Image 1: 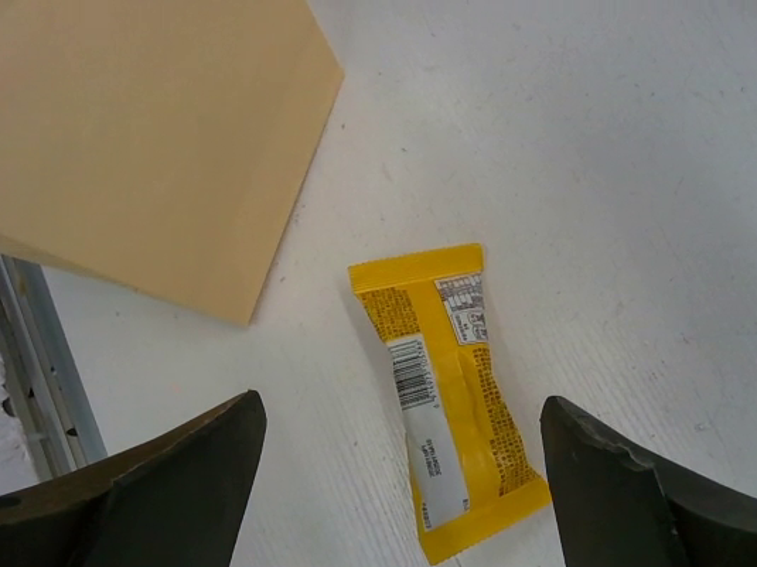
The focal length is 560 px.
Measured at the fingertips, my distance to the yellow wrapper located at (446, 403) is nine centimetres.
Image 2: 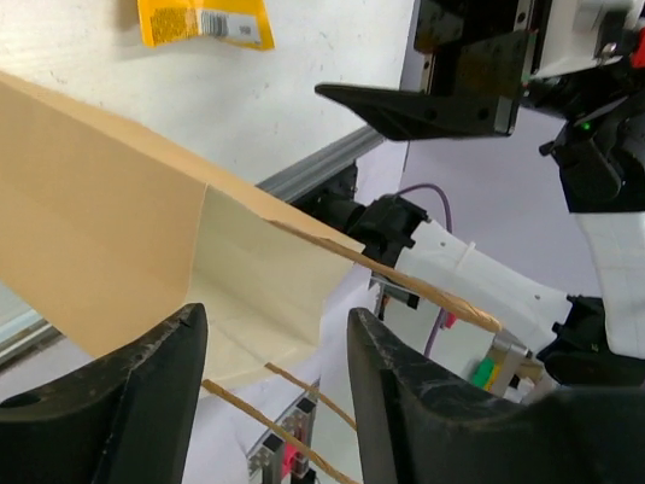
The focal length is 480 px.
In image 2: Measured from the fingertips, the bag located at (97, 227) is eight centimetres away.
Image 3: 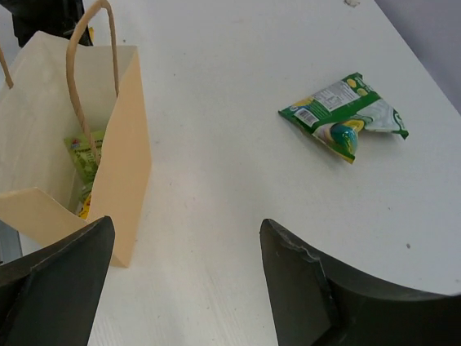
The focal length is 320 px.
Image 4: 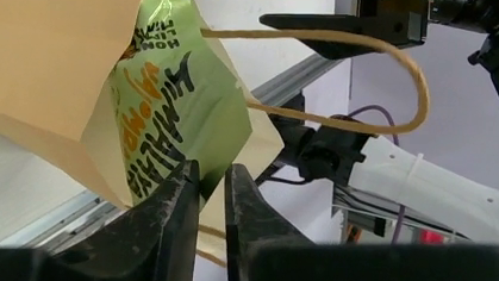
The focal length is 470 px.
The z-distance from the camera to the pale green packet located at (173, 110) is sixteen centimetres.
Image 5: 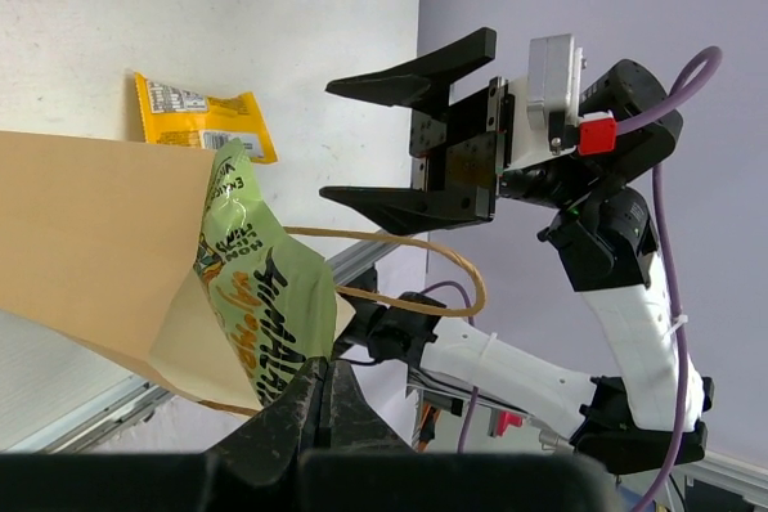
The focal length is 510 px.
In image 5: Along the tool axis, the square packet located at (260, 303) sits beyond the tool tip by three centimetres.
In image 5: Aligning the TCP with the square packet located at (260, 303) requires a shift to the left.
